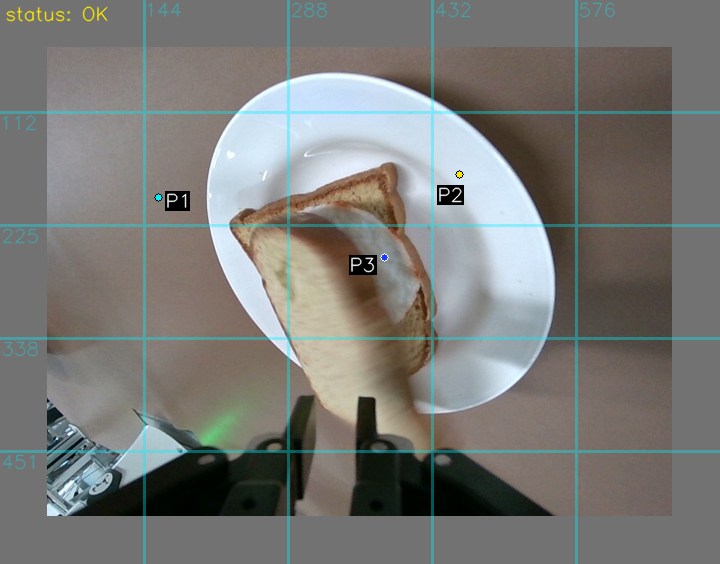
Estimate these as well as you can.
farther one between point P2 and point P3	Point P3.
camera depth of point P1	33.1 cm.
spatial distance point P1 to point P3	23.8 cm.
